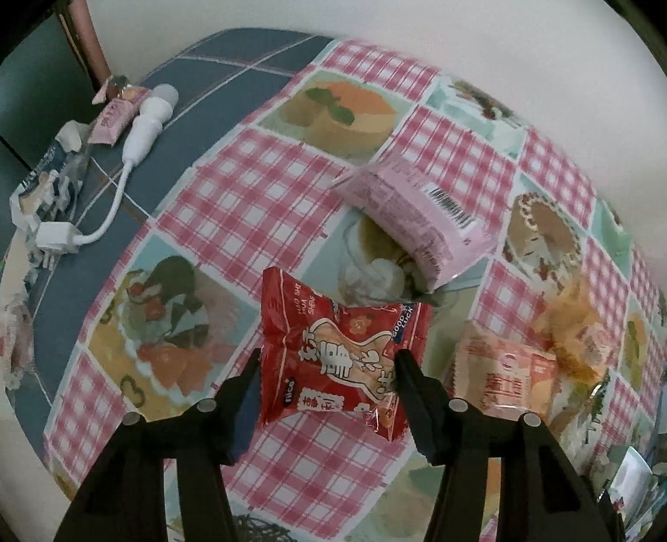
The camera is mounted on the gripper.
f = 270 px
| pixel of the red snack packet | <337, 350> |
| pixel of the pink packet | <417, 217> |
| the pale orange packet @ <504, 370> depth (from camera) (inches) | 4.9 |
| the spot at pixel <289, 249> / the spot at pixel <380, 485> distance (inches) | 6.8 |
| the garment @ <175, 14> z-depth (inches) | not in frame |
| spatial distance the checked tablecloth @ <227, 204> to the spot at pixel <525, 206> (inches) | 10.7 |
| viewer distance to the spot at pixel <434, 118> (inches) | 9.0 |
